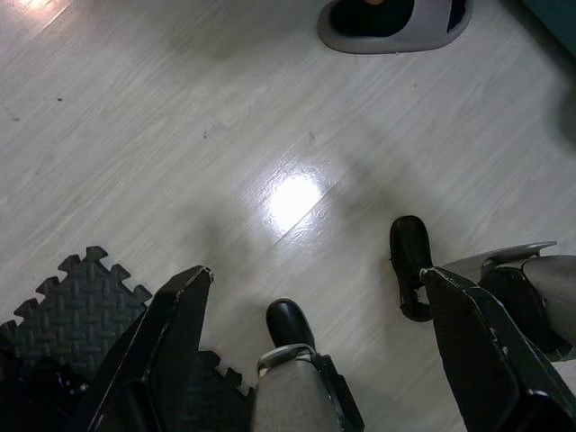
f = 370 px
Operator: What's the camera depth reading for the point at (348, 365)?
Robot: About 64.3 centimetres.
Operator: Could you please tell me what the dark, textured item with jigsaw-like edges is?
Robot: An interlocking foam floor mat
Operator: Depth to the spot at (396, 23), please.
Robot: About 57.7 centimetres.
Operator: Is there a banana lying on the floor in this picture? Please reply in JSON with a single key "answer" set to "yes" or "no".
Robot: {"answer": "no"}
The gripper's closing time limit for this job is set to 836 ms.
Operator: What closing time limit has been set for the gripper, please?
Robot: 836 ms
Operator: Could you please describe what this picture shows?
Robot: The picture looks down past dark gripper parts and grey mechanical pieces with black tips at a shiny, pale wood-look floor, with a dark textured mat at the lower left and part of a grey and black object at the top.
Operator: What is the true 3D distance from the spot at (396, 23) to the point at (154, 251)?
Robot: About 54.1 centimetres.
